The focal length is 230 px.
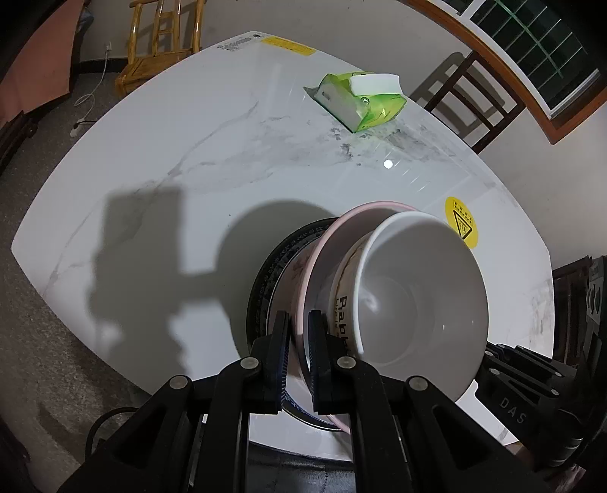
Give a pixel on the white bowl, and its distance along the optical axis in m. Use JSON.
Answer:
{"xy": [421, 292], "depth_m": 0.160}

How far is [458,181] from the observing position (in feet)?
1.231

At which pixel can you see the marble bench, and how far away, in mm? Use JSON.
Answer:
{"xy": [189, 159], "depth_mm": 227}

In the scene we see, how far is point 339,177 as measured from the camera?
0.274 m

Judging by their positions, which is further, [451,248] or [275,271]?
[275,271]

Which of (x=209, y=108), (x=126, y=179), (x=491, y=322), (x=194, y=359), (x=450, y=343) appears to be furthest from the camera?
(x=491, y=322)

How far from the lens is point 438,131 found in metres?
0.425

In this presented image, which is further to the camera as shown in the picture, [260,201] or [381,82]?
[381,82]

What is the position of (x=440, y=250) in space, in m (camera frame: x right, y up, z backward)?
(0.096, 0.006, -0.142)

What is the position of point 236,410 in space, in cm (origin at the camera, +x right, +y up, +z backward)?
(-1.8, -4.2, -5.3)

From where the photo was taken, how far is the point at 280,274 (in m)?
0.176

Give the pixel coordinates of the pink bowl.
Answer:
(323, 258)

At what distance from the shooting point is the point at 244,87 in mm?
290

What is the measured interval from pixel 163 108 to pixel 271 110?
160 mm

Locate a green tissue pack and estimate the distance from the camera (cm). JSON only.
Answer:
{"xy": [360, 101], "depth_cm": 26.9}

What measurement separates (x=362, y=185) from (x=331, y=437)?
0.292m

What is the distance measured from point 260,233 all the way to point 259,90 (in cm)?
25.1

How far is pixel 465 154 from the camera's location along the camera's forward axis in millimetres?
437

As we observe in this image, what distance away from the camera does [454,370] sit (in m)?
0.119

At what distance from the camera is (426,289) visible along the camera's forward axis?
15.8 centimetres

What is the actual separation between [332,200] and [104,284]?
26.0 cm
